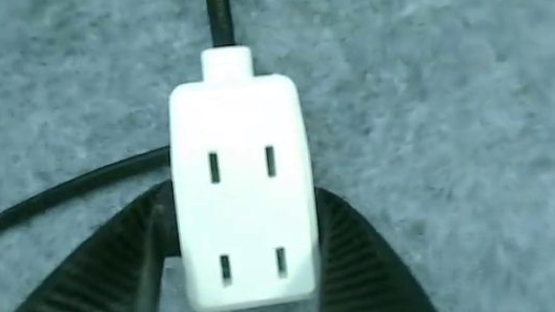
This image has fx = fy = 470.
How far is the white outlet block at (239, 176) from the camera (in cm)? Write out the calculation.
Actual size ≈ 3.3 cm
Opposite edges: (172, 185), (311, 168)
Apparent size = √((311 - 172)² + (185 - 168)²) = 140 px
Depth = focal length × actual size / apparent size = 470 × 3.3 / 140 = 11.1 cm
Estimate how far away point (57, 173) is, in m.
0.161
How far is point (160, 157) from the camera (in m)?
0.148
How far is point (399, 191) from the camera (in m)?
0.143
